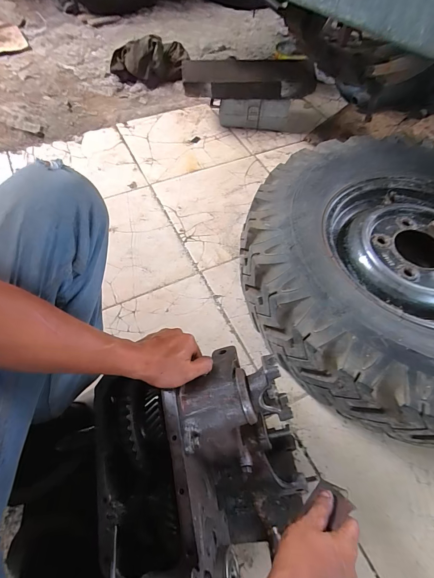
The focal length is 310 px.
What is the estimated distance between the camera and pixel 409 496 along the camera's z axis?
22.69 inches

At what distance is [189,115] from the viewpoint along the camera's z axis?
1.253 meters

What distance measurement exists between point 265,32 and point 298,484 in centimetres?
233.0

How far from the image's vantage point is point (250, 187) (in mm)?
1039

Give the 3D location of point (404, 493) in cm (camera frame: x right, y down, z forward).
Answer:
(35.2, 38.5, 57.9)

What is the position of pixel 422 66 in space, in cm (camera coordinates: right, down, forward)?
(66.2, -71.8, 99.4)

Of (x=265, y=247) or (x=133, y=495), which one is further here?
(x=265, y=247)

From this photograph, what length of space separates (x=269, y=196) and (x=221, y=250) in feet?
0.726

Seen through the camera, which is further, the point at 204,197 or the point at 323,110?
the point at 323,110

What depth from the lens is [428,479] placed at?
0.592 meters

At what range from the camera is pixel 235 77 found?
1062 millimetres

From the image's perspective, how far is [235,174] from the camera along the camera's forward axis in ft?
3.532

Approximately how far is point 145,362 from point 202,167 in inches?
34.13

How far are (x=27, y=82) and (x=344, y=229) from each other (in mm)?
1519

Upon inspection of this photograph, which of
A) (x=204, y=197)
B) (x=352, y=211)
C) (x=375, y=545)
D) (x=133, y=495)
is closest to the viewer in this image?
(x=133, y=495)

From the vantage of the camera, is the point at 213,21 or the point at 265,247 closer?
the point at 265,247

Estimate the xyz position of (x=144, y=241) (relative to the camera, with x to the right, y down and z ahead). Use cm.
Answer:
(-21.1, -14.0, 90.2)

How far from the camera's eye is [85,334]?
365 mm

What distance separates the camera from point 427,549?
1.750ft

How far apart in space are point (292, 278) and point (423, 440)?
354 millimetres

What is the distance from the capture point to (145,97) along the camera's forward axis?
134.2 centimetres

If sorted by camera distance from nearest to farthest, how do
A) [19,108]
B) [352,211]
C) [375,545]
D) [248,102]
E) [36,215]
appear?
[36,215], [375,545], [352,211], [248,102], [19,108]

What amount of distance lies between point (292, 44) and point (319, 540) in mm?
1631
